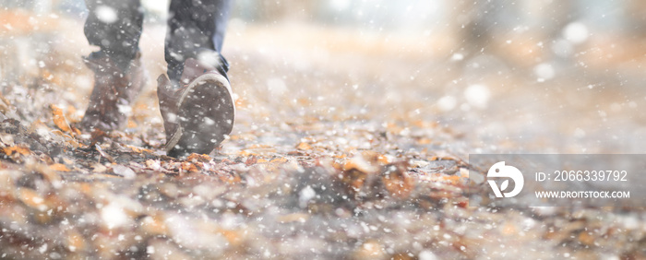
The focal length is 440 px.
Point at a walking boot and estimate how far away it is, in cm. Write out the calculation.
Position in the image: (196, 109)
Opposite edges: (190, 153), (200, 62)
Apparent span = √((200 − 190)² + (153 − 62)²) = 92 px
True span ≈ 23.0 cm
Depth = focal length × true span / apparent span = 440 × 23.0 / 92 = 110.0 cm
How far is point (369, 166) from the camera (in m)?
1.01
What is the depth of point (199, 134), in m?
1.10
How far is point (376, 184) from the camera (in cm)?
96.2
